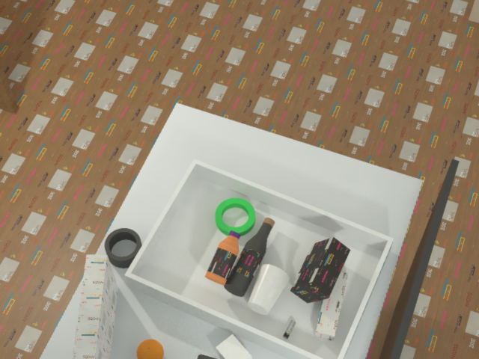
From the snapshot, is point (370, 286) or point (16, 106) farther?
point (16, 106)

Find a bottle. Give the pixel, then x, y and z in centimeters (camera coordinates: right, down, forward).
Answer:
(249, 260), at (2.7, 21.5, 218.2)

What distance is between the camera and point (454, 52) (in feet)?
12.407

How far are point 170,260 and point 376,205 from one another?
0.605 metres

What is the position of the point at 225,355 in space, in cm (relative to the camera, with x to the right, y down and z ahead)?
(-3.5, 44.4, 207.2)

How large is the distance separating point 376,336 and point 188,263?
3.653 ft

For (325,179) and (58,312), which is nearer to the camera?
(325,179)

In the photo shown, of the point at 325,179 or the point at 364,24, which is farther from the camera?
the point at 364,24

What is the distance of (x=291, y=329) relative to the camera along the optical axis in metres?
2.130

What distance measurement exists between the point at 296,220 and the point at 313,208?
0.083 metres

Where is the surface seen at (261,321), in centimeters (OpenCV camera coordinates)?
(5.8, 37.3, 215.5)

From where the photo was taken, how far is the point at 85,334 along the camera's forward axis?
193.8 centimetres

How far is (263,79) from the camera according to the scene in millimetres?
3713

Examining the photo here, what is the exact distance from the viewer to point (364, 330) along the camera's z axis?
2142 millimetres

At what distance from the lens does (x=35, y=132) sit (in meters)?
3.578

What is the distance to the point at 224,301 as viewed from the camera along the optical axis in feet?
7.171

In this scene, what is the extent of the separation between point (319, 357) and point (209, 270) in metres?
0.364

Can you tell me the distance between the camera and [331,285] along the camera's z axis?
2.104 m
